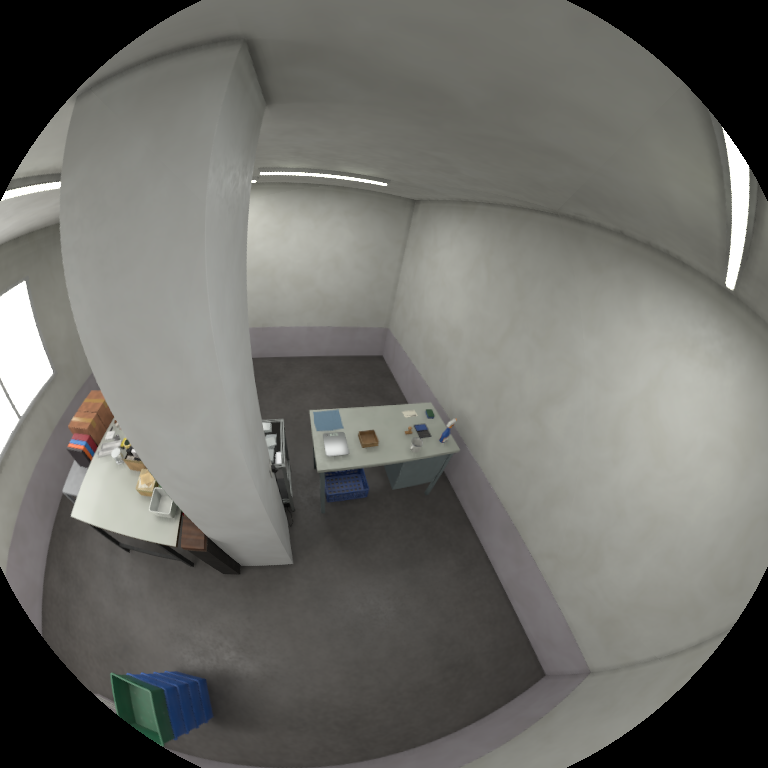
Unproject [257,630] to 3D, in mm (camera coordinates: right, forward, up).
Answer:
(-944, 1103, -1840)

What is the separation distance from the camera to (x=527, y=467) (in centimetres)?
164.4

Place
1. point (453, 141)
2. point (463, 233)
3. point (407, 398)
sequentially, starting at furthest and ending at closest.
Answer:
1. point (407, 398)
2. point (463, 233)
3. point (453, 141)

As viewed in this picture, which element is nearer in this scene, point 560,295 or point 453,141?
point 453,141

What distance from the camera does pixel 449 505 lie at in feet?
7.846

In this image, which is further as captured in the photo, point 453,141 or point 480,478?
point 480,478

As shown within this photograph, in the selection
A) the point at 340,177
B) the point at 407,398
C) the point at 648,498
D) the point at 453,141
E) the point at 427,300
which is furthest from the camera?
the point at 407,398

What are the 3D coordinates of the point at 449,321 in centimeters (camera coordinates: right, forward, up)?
(69.0, 258.8, 65.9)

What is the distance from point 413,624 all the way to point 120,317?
8.038ft

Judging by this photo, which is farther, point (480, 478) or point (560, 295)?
point (480, 478)

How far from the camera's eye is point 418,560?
1.874 m

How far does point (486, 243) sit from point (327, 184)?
2.225 m

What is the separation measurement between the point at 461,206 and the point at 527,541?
10.392ft

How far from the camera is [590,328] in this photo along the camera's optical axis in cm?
114.4

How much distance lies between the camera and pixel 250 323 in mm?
3477

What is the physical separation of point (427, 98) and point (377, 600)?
2776mm

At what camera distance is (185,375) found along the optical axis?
51.7 cm

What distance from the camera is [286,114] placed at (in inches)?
20.49

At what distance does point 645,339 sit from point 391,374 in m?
3.554

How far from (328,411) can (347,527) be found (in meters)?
1.070

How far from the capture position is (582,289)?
1.154 metres

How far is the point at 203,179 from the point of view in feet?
0.933

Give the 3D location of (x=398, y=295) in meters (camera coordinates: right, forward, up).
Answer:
(0.225, 3.818, 1.375)
